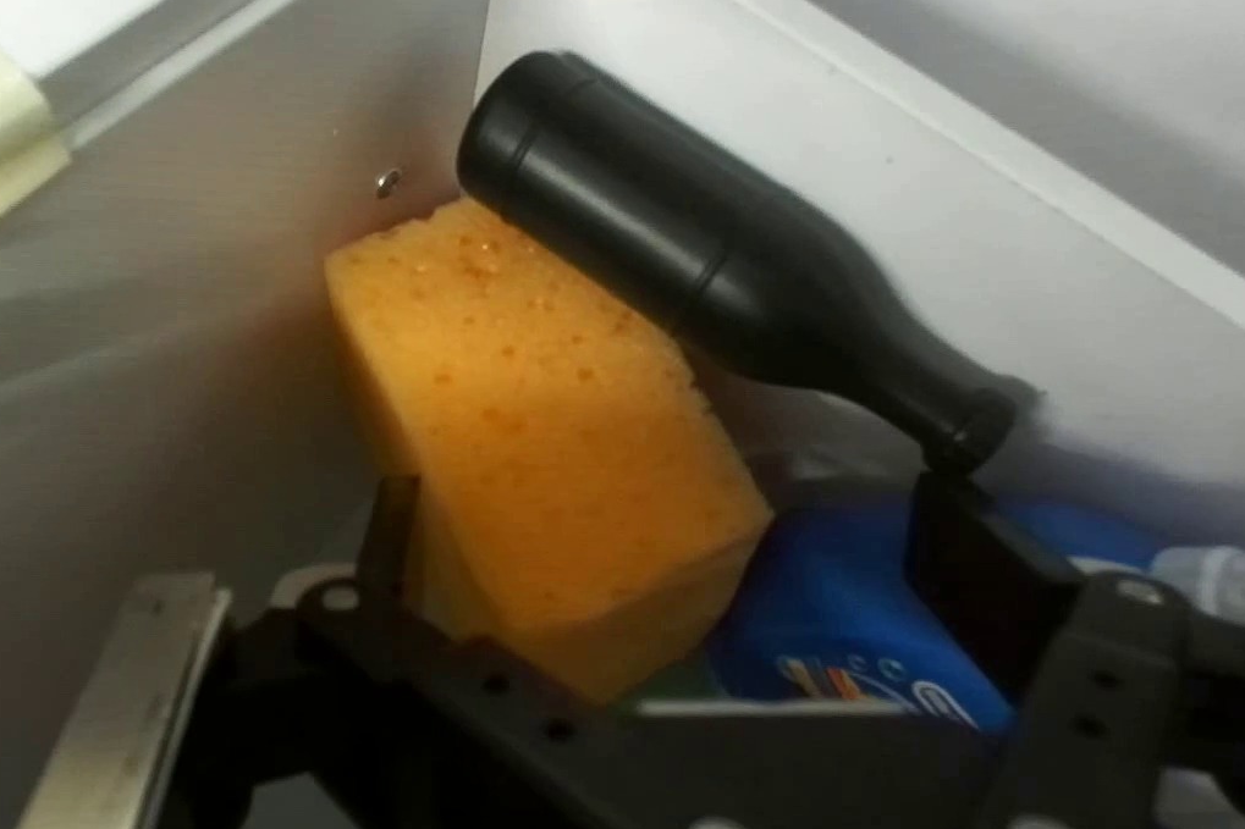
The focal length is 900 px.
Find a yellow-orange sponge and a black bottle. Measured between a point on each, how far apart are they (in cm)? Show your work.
Yellow-orange sponge: at (546, 416), depth ≈ 17.0 cm
Black bottle: at (705, 246), depth ≈ 16.2 cm
Offset in the image plane ≈ 4.2 cm
Depth offset = 17.0 − 16.2 = 0.8 cm
Straight-line distance = √(offset in the image plane² + depth offset²) = √(4.2² + 0.8²) = 4.3 cm
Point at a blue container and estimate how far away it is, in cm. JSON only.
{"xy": [850, 600], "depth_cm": 16.5}
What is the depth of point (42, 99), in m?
0.113
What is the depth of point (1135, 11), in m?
0.213
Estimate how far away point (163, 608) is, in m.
0.108
